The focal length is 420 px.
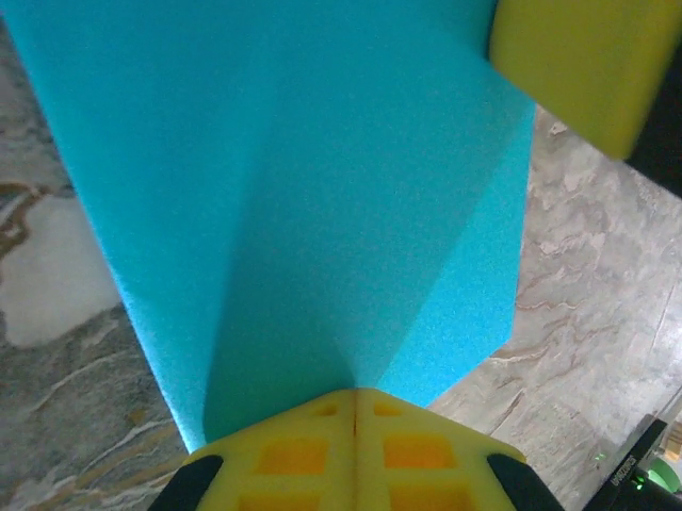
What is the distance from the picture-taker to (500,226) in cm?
10.7

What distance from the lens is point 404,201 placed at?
0.08 metres

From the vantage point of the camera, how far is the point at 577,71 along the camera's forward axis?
63 mm

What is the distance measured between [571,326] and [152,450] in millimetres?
160

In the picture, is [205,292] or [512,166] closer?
[205,292]

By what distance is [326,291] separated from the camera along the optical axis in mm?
74

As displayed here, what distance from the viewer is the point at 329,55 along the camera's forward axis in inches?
2.34

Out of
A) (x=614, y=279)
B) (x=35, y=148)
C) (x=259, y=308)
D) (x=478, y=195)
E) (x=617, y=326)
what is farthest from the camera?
(x=617, y=326)

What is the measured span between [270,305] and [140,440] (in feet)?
0.09

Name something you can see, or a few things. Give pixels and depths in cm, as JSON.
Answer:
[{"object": "paper", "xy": [320, 213], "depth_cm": 6.8}]

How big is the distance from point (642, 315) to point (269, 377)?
0.25 m

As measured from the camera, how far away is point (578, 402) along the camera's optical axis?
0.21m

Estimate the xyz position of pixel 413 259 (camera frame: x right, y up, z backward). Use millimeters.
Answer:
(14, -1, -89)

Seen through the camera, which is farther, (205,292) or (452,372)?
(452,372)

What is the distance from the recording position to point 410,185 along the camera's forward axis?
0.262 feet

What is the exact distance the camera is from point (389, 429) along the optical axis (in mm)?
71

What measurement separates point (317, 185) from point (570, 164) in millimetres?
92

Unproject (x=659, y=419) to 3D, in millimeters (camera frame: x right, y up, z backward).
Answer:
(319, -167, -422)
